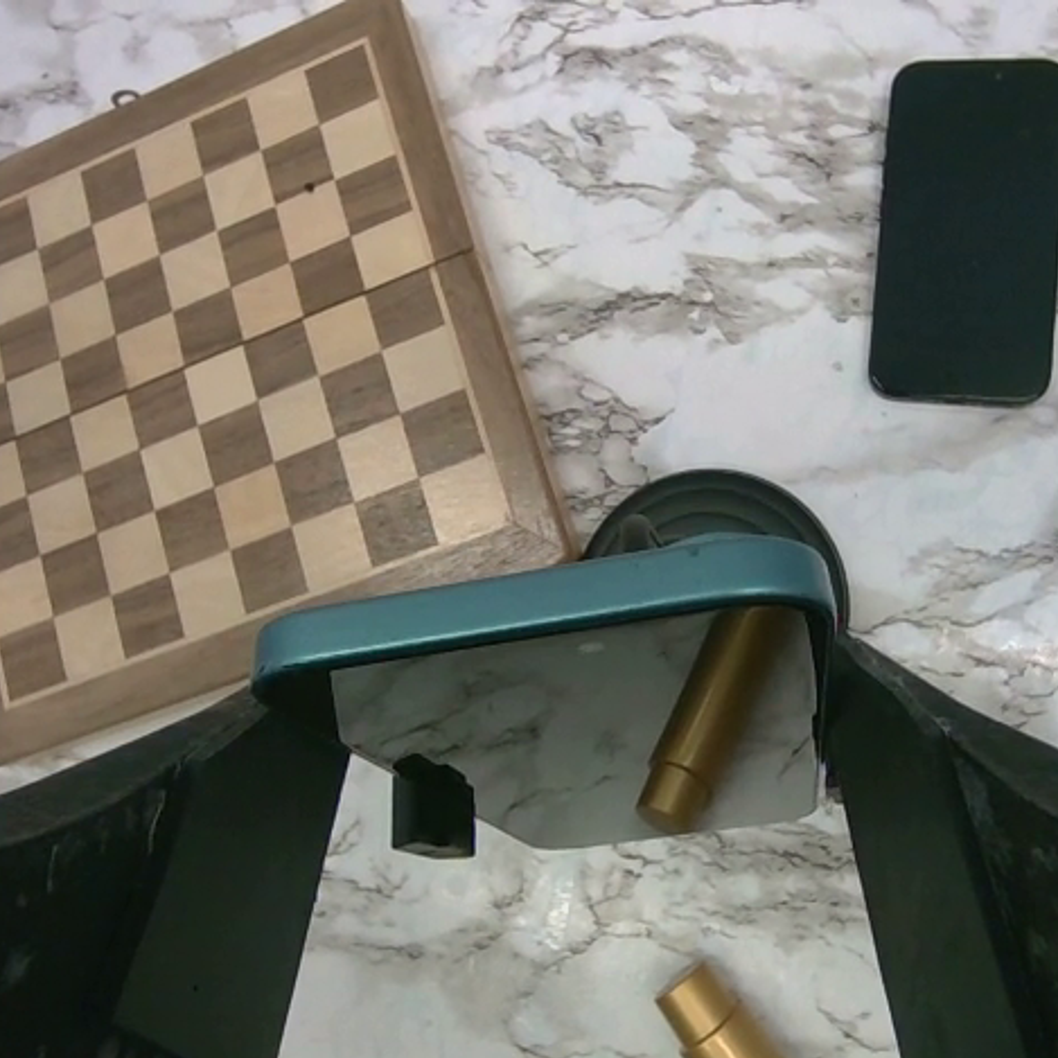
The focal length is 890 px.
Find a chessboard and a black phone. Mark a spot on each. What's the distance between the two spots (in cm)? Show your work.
Chessboard: at (217, 395), depth ≈ 39.7 cm
Black phone: at (968, 253), depth ≈ 36.3 cm
Gap in the image plane ≈ 32.9 cm
Depth gap = 39.7 − 36.3 = 3.4 cm
Total distance = √(gap in the image plane² + depth gap²) = √(32.9² + 3.4²) = 33.1 cm
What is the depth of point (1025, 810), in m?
0.078
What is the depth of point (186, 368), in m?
0.401
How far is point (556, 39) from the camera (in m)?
0.417
